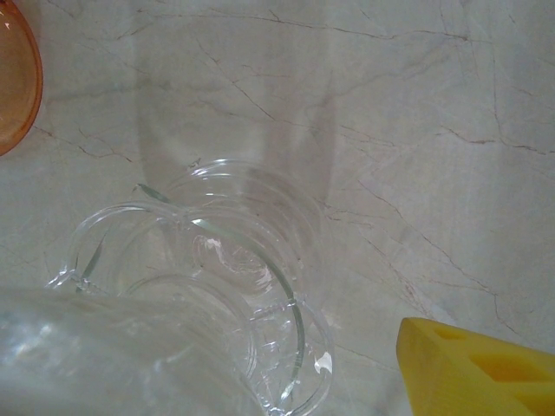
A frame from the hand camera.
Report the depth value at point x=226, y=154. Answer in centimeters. approximately 19.5 centimeters
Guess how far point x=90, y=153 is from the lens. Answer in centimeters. approximately 20.1 centimeters
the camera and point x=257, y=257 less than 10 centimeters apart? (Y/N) N
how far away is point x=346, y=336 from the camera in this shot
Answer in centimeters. approximately 21.0 centimeters
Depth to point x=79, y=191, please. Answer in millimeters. approximately 206 millimeters
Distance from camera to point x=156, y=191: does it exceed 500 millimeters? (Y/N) N
